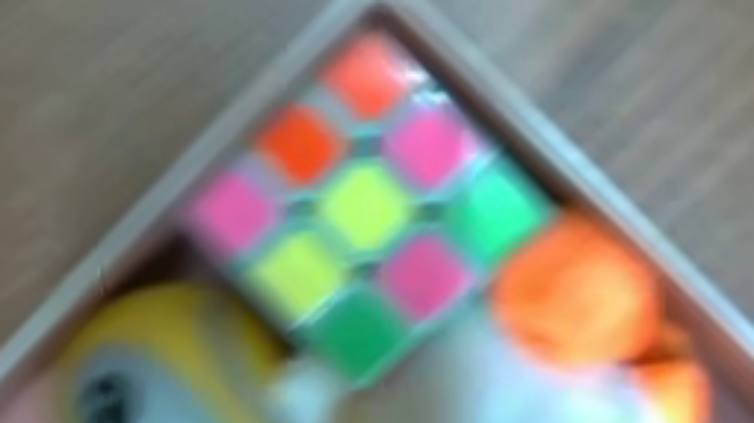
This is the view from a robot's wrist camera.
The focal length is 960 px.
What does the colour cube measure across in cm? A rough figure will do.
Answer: 6
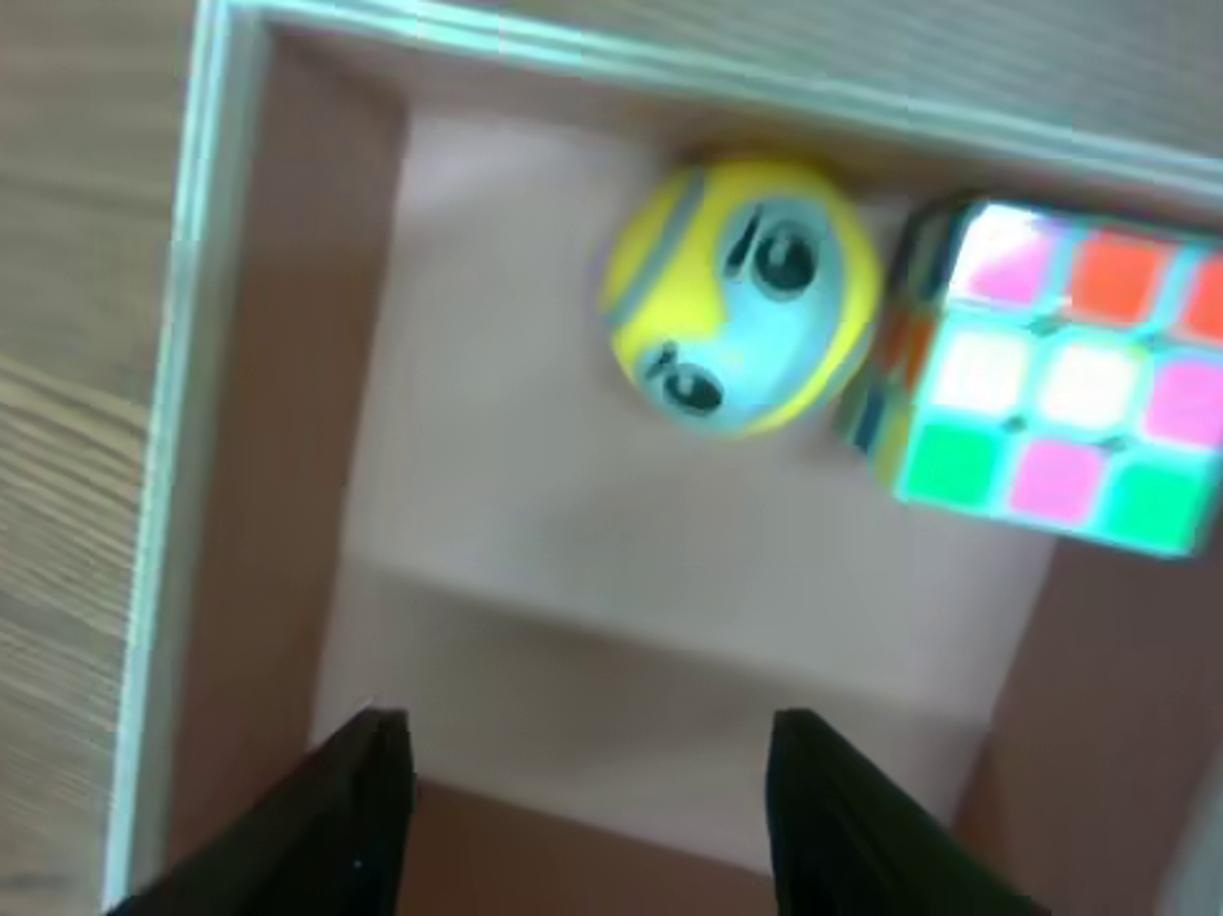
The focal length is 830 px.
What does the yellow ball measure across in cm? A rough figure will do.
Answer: 5
